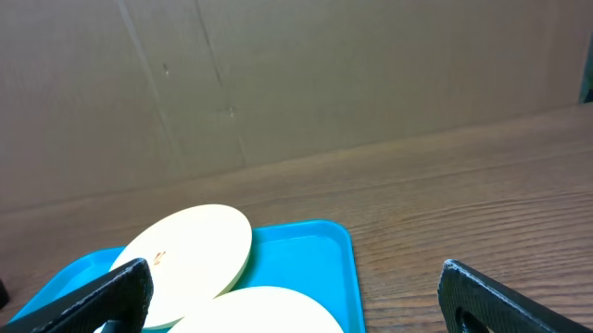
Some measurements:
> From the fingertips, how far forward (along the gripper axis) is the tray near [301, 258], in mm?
Approx. 210 millimeters
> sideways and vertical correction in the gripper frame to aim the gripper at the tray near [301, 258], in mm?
Right: 8 millimeters / down: 181 millimeters
